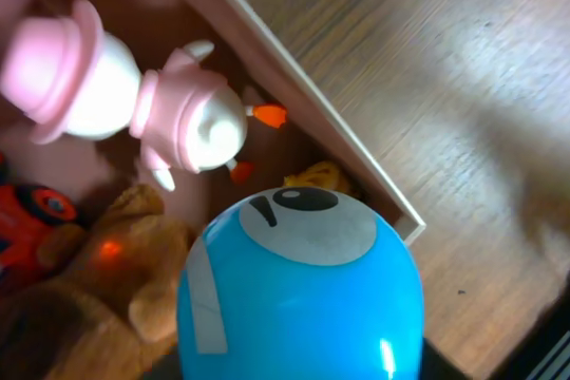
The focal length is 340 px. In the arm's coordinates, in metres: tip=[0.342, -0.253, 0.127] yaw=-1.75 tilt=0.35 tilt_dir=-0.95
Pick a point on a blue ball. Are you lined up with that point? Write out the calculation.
Blue ball: pixel (300, 299)
Going straight down, the gripper lands at: (252, 200)
Gap right in the picture ≈ -0.007 m (measured in the arm's xy plane; from this camera angle, the point appears right of the landing spot)
Gap up in the picture ≈ 0.020 m (measured in the arm's xy plane; from this camera angle, the point appears below the landing spot)
Picture right, in the arm's axes = (cos(yaw), sin(yaw)) = (cos(-1.75), sin(-1.75)) = (-0.178, -0.984)
Picture up, in the arm's axes = (-sin(yaw), cos(yaw)) = (0.984, -0.178)
Move = gap right × picture right + gap up × picture up = -0.007 × (-0.178, -0.984) + 0.020 × (0.984, -0.178) = (0.021, 0.003) m
Target = tip + move = (0.342, -0.253) + (0.021, 0.003) = (0.363, -0.250) m
Length of the move = √(0.021² + 0.003²) = 0.021 m
Lined up (within 0.02 m)? 0.021 ≥ 0.02, so no
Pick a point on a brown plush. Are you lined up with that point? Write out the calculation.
Brown plush: pixel (84, 327)
Going straight down, the gripper lands at: (252, 200)
Gap right in the picture ≈ -0.073 m
Gap up in the picture ≈ -0.028 m
Picture right, in the arm's axes = (cos(yaw), sin(yaw)) = (cos(-1.75), sin(-1.75)) = (-0.178, -0.984)
Picture up, in the arm's axes = (-sin(yaw), cos(yaw)) = (0.984, -0.178)
Move = gap right × picture right + gap up × picture up = -0.073 × (-0.178, -0.984) + (-0.028) × (0.984, -0.178) = (-0.015, 0.077) m
Target = tip + move = (0.342, -0.253) + (-0.015, 0.077) = (0.327, -0.176) m
Length of the move = √((-0.015)² + 0.077²) = 0.078 m
Lined up (within 0.02 m)? 0.078 ≥ 0.02, so no
